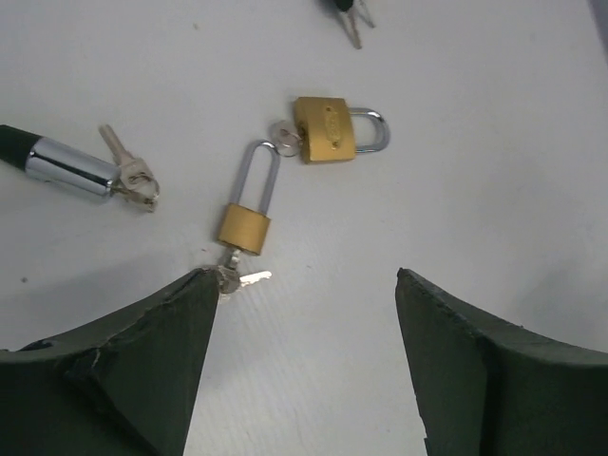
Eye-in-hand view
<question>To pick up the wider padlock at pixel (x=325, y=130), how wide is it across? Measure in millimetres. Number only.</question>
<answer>46</answer>
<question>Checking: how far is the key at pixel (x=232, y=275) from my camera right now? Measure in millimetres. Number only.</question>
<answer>236</answer>
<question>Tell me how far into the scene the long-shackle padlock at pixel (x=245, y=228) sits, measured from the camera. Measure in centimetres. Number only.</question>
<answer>23.5</answer>
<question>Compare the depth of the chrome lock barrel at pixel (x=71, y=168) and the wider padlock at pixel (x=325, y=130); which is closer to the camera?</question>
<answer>chrome lock barrel</answer>
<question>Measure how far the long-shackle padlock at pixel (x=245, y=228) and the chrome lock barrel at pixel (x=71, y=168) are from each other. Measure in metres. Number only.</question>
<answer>0.099</answer>
